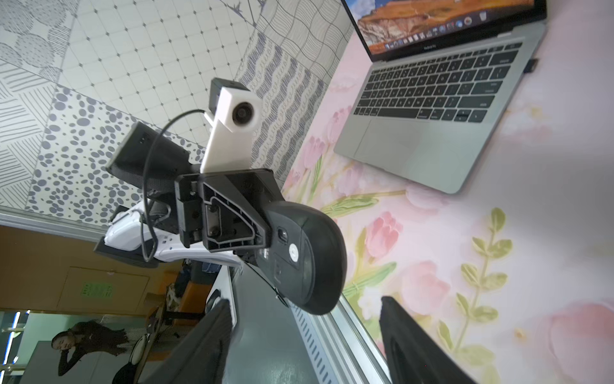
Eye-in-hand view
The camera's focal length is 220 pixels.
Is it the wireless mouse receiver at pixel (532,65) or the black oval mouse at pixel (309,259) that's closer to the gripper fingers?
the black oval mouse

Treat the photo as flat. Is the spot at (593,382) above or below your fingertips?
below

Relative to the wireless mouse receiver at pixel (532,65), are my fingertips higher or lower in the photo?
lower

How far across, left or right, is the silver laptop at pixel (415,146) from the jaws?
right by 17.7 centimetres

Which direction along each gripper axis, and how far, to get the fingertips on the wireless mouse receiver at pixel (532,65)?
right by 26.7 centimetres; up by 9.5 centimetres; forward by 22.6 centimetres

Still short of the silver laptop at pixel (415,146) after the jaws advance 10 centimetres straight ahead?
yes

